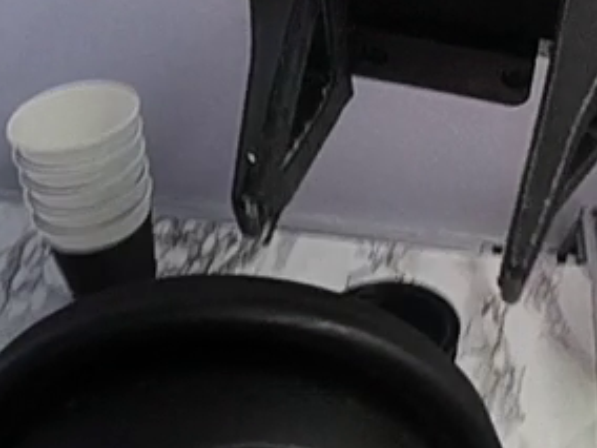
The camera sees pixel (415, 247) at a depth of 60 cm.
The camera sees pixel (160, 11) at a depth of 59 cm.
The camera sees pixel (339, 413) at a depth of 8 cm.
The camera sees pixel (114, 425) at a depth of 8 cm.
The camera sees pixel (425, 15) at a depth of 18 cm.
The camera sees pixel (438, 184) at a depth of 64 cm.
